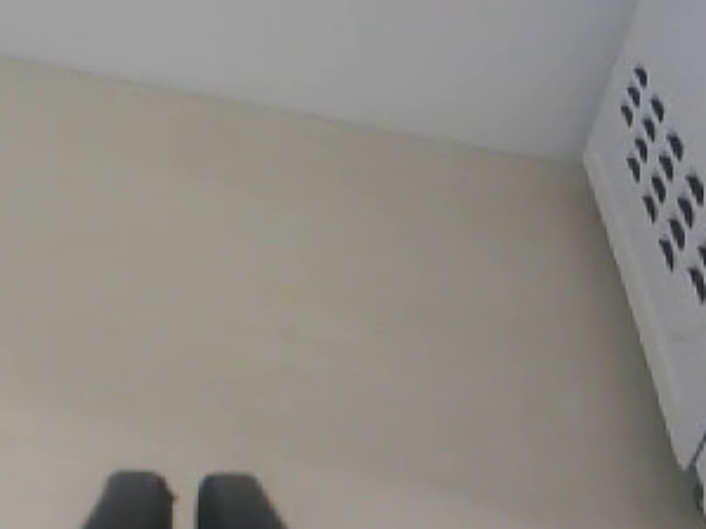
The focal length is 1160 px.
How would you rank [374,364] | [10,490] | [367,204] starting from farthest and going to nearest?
[367,204] > [374,364] > [10,490]

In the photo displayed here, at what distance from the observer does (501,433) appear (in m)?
0.458

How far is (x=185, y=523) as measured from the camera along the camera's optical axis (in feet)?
0.325

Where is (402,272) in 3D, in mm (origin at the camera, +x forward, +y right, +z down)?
(548, 23, 4)

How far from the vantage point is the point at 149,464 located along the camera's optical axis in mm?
404

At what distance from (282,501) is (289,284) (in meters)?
0.142

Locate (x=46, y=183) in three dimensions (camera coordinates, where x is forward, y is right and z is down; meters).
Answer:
(0.562, -0.151, -0.041)

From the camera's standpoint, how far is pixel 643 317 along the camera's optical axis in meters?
0.514

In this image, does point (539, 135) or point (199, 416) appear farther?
point (539, 135)

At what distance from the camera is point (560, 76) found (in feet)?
2.182

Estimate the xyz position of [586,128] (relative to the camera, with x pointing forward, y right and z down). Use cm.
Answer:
(67.9, 12.9, -7.6)

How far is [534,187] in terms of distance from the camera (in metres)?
0.652

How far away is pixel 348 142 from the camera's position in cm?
66.2

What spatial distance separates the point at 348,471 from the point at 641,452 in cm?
12.0

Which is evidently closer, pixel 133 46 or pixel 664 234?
pixel 664 234

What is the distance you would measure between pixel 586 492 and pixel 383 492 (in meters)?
0.078

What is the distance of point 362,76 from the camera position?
670mm

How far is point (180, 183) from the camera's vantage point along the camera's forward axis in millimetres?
587

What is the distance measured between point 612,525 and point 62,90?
1.297 ft

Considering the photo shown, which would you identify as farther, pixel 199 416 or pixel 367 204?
pixel 367 204

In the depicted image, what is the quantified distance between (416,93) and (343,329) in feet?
0.717

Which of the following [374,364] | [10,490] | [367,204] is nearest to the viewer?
[10,490]

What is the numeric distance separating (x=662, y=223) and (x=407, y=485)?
0.588 feet
